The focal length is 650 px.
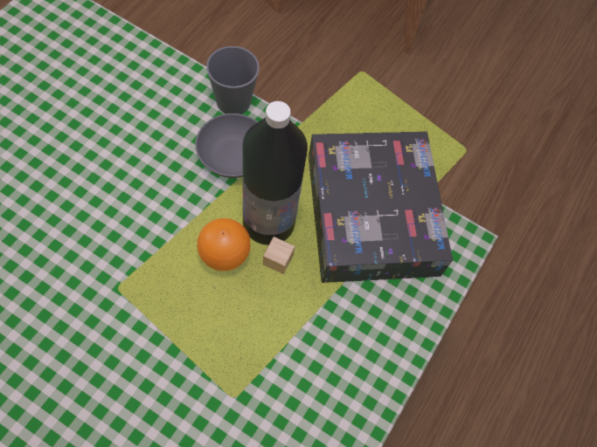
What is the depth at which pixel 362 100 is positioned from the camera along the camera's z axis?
121.3 centimetres

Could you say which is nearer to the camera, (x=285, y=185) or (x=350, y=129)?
(x=285, y=185)

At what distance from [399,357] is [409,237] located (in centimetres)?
18.8

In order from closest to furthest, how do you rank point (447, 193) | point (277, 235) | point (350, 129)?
point (277, 235) → point (350, 129) → point (447, 193)

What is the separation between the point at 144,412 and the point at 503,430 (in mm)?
1174

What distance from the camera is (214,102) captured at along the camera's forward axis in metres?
1.186

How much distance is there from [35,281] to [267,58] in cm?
144.1

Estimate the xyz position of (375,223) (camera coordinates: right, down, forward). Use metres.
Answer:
(0.121, -0.001, 1.023)

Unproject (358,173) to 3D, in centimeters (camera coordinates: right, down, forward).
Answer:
(9.8, -8.2, 106.0)

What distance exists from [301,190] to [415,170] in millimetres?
195

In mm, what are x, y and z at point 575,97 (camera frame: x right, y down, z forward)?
(982, -448, 2296)

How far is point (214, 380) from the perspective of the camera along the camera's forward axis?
3.174ft

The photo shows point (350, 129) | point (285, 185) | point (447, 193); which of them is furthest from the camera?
point (447, 193)

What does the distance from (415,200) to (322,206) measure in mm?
151

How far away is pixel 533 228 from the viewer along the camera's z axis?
80.69 inches

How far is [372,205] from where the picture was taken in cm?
103.6

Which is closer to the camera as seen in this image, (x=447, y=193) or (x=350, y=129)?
(x=350, y=129)

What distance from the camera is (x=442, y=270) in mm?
1041

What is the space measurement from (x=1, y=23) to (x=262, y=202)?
67.2cm

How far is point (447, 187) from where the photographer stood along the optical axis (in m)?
2.091

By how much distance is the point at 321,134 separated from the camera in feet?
3.567

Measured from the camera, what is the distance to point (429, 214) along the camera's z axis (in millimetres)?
1037
